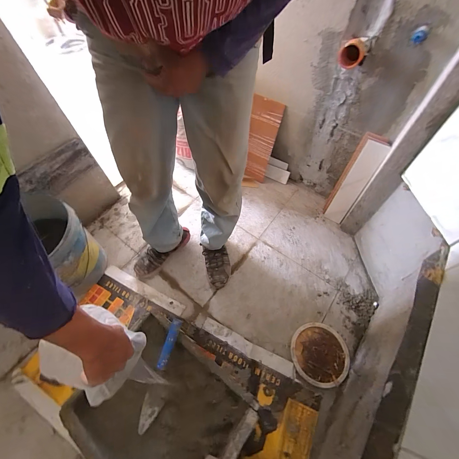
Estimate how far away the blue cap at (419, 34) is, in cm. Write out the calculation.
Opposite edges: (411, 42), (428, 26)
True span ~ 6.0 cm
Span in pixels = sqrt((428 - 411)**2 + (42 - 26)**2) = 23 px
Focal length ~ 220 px
Distance = focal length * true span / span in pixels = 220 * 6.0 / 23 = 57.4 cm
